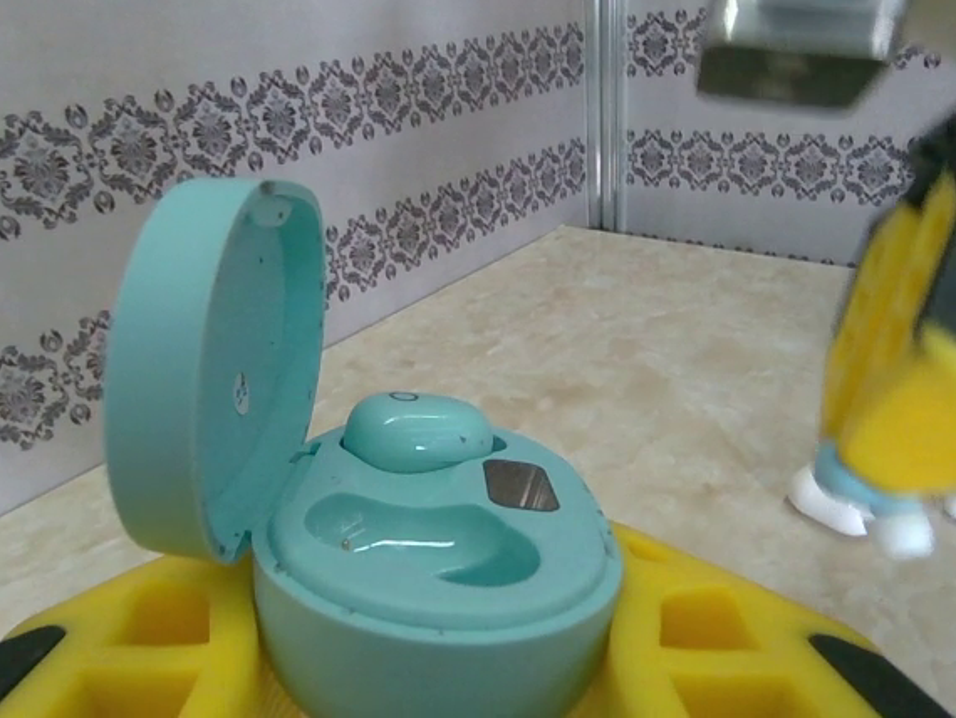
**Please tell me the depth of the teal case as seen from the camera.
[a] 0.016 metres [b] 0.030 metres [c] 0.111 metres [d] 0.058 metres**
[d] 0.058 metres

**Looking at this picture, how long is the seated bud?**
0.020 metres.

